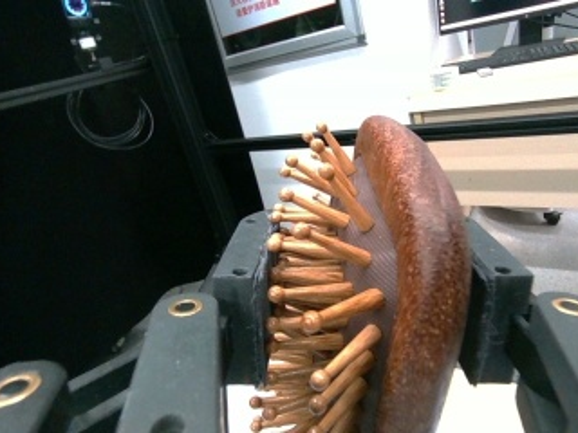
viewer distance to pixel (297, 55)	137.4 cm
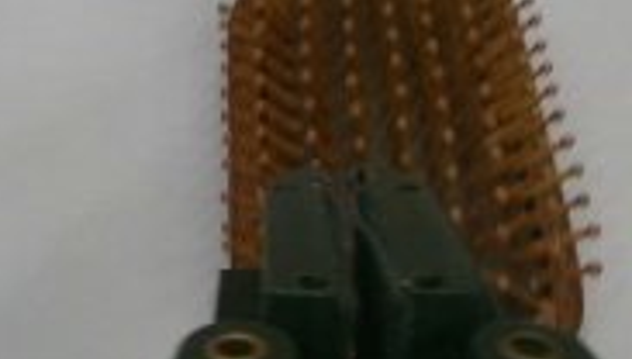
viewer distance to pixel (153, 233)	20.2 cm
